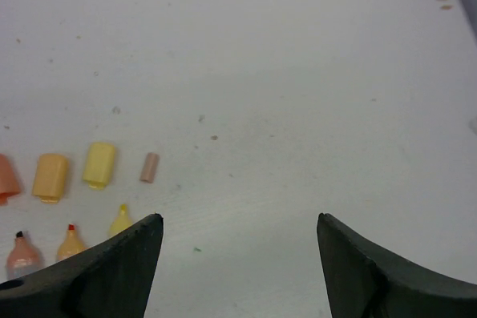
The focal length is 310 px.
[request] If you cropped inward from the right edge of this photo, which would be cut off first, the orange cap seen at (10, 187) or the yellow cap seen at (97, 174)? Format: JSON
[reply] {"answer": "the yellow cap"}
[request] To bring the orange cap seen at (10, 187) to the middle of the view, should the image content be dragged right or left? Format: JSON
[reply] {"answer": "right"}
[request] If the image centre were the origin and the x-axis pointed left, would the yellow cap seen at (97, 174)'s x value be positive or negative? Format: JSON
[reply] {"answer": "positive"}
